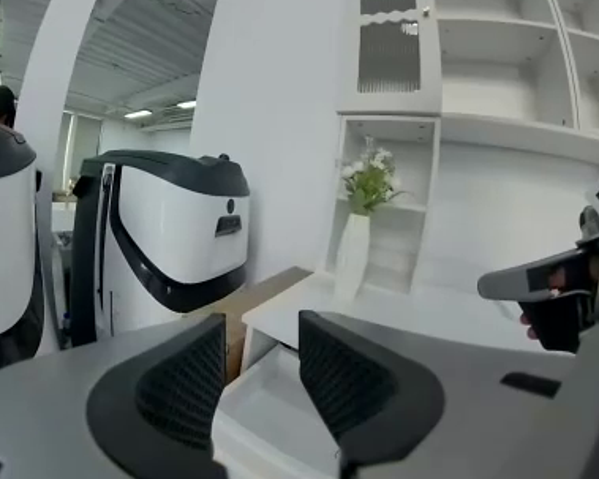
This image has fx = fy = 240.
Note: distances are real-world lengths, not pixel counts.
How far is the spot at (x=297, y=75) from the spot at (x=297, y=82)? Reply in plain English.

The straight-line distance between the spot at (x=297, y=75) and the spot at (x=297, y=82) is 4.4cm.

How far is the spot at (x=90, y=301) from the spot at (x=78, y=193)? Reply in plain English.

The straight-line distance between the spot at (x=90, y=301) and the spot at (x=78, y=193) is 41.5cm.

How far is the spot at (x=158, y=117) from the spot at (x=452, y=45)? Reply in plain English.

The straight-line distance between the spot at (x=158, y=117) and the spot at (x=452, y=45) is 552.6cm.

